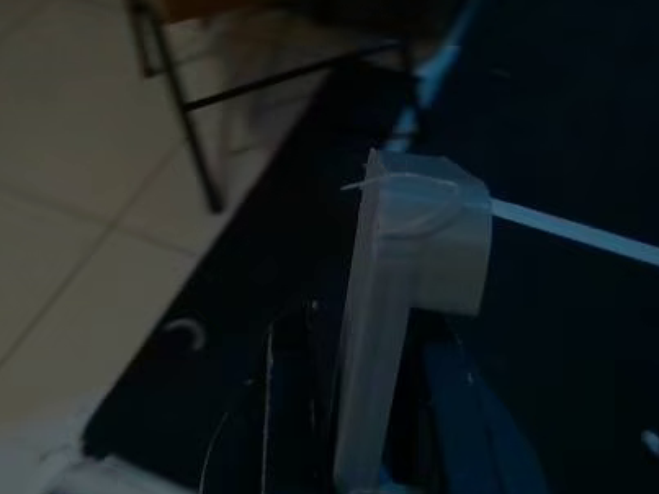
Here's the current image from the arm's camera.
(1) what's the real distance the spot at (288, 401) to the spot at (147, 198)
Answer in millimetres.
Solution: I'd say 1035 millimetres.
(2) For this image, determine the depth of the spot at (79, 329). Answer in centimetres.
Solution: It's 93.0 centimetres away.
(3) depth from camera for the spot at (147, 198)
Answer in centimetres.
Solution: Around 106.7 centimetres.
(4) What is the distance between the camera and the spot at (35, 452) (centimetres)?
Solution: The spot at (35, 452) sits about 84.1 centimetres away.
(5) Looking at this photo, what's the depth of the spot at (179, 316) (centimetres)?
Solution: I'd estimate 92.6 centimetres.
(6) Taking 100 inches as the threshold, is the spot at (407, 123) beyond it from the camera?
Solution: No.
